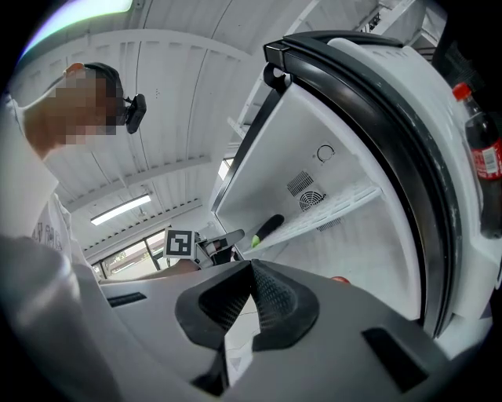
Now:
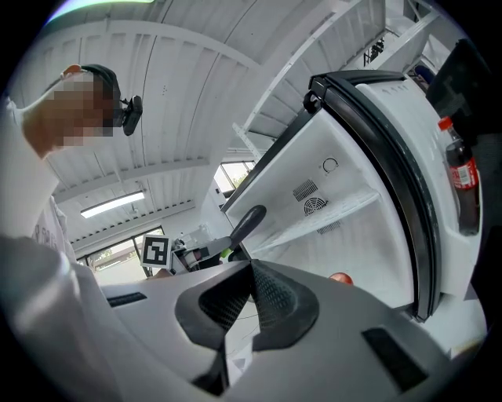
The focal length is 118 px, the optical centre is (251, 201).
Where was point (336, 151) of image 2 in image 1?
[328, 136]
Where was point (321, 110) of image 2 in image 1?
[293, 86]
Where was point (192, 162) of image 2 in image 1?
[194, 161]
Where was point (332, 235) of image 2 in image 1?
[333, 234]
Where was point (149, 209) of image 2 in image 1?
[157, 210]
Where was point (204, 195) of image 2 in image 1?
[210, 192]
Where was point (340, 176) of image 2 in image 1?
[337, 165]
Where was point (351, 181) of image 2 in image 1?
[351, 171]
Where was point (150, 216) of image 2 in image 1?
[160, 217]
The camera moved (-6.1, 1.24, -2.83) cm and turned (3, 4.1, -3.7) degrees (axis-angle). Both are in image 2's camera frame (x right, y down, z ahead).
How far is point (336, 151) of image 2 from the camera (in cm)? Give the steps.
Match in image 1: (328, 136)
Lens distortion: too large to triangulate
Depth by eye: about 29.5 cm
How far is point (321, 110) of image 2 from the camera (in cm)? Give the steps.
Match in image 1: (293, 86)
Lens distortion: too large to triangulate
Depth by eye: about 14.4 cm
